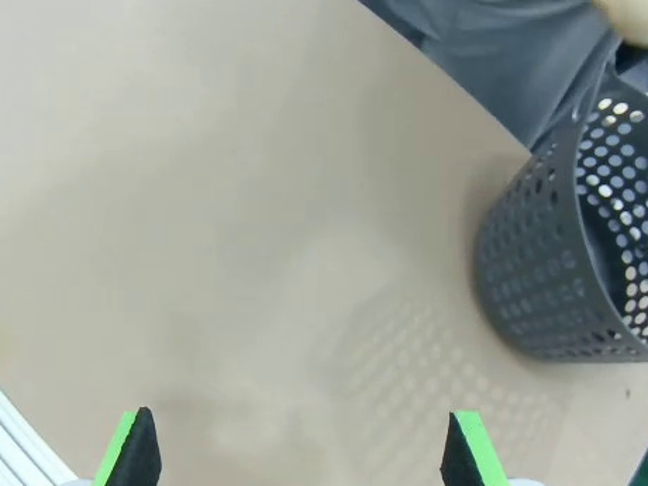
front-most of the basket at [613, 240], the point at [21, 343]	The point at [21, 343]
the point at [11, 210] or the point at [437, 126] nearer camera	The point at [11, 210]
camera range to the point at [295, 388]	17 inches
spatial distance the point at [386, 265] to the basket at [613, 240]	11 inches
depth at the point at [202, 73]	21 inches
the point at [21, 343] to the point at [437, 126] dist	19 inches
